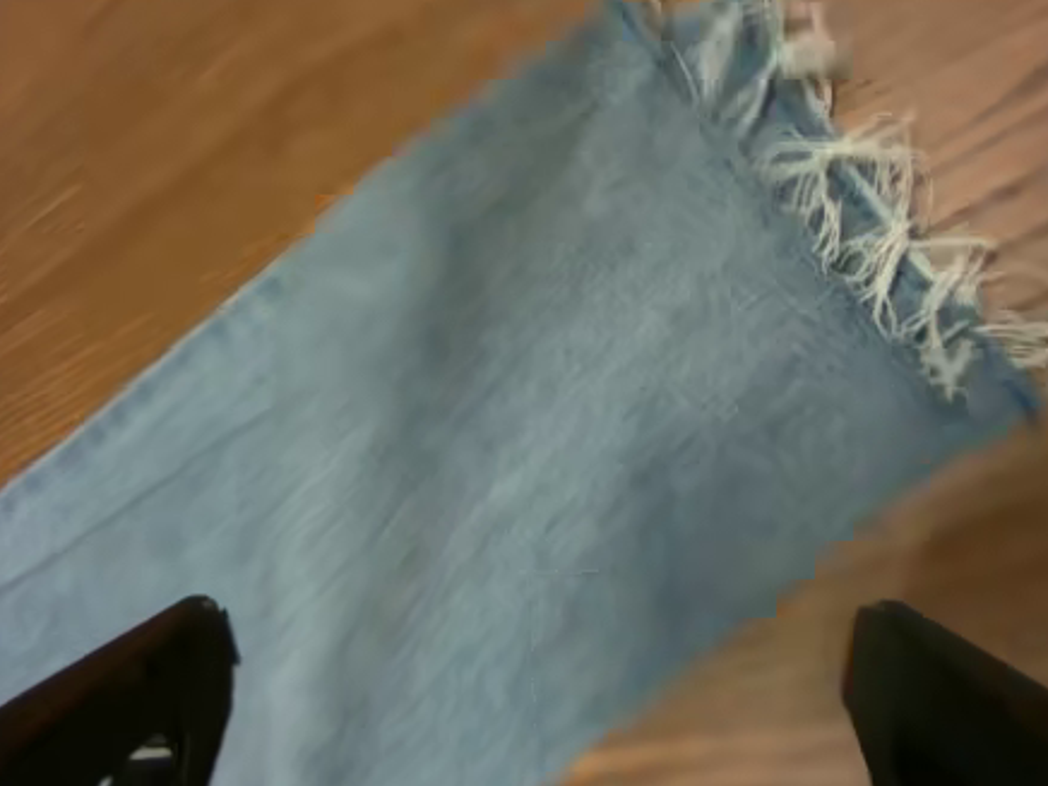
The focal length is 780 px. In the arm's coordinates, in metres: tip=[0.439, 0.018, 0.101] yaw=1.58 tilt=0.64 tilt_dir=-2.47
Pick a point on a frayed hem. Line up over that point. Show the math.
Frayed hem: pixel (861, 212)
Where the gripper would land: (719, 521)
Gap right in the image ≈ 0.034 m
Gap up in the image ≈ 0.073 m
Image right, in the arm's axes = (cos(yaw), sin(yaw)) = (cos(1.58), sin(1.58)) = (-0.009, 1.000)
Image up, in the arm's axes = (-sin(yaw), cos(yaw)) = (-1.000, -0.009)
Move = gap right · image right + gap up · image up = 0.034 · (-0.009, 1.000) + 0.073 · (-1.000, -0.009) = (-0.073, 0.033) m
Target = tip + move = (0.439, 0.018) + (-0.073, 0.033) = (0.366, 0.051) m
Distance to move = √((-0.073)² + 0.033²) = 0.080 m
Lined up before the move (within 0.02 m)? 0.080 ≥ 0.02, so no
